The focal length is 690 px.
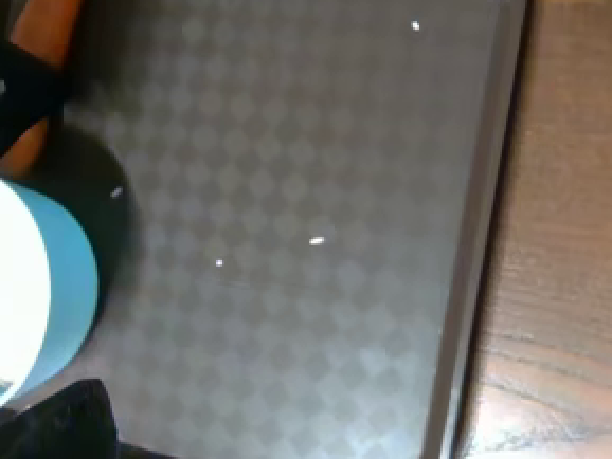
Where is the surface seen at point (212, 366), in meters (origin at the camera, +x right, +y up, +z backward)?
(-0.042, -0.065, -0.349)

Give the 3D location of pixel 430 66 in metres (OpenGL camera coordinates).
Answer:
(0.057, 0.075, -0.307)

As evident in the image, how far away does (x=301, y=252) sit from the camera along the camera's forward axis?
1.086 ft

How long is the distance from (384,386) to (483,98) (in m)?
0.14

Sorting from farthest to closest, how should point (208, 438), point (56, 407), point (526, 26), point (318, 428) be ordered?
point (208, 438) → point (318, 428) → point (526, 26) → point (56, 407)

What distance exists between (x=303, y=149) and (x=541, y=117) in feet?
0.37

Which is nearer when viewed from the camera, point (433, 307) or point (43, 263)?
point (433, 307)

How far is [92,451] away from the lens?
10.1 cm

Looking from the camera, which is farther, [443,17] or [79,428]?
[443,17]

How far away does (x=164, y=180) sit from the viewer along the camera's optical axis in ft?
1.20

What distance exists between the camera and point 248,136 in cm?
34.5

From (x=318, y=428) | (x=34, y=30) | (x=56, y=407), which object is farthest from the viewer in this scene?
(x=34, y=30)

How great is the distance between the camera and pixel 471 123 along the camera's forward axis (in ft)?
0.98

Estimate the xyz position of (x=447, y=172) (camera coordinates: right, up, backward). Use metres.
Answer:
(0.064, 0.026, -0.302)

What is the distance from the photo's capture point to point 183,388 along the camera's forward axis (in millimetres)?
355

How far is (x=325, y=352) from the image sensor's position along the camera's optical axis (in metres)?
0.33

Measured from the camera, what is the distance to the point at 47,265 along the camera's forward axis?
33.2 centimetres

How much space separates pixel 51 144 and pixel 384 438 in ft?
0.76

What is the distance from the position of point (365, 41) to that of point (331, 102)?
1.30 inches

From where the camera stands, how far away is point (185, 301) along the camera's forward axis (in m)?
0.36

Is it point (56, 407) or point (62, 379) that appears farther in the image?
point (62, 379)

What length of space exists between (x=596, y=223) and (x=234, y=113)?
181 mm

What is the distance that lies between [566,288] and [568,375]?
3.7cm
